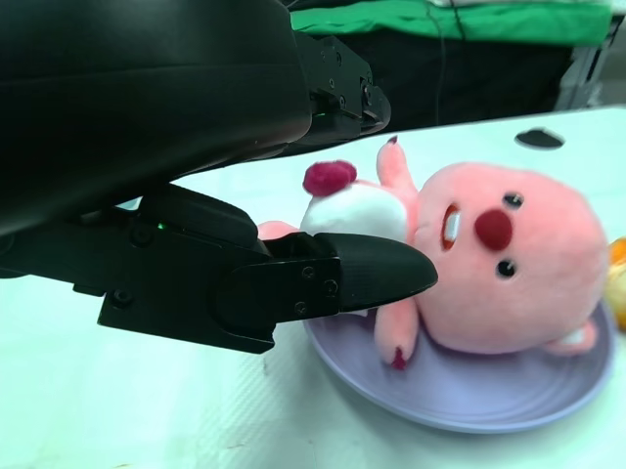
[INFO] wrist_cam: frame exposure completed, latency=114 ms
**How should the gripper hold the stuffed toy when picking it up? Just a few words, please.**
Gently, around its soft body

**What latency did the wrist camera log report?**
The log reported a latency of 114 ms.

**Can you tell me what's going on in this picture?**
A black robotic gripper is reaching over a white table beside a pink plush animal lying on a round, shallow dish.

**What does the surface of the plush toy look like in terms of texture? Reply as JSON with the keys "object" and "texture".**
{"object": "plush toy", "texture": "soft and fuzzy"}

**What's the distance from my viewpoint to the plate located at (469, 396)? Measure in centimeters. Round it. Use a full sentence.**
Measured from the camera, the plate located at (469, 396) is 24 centimeters away.

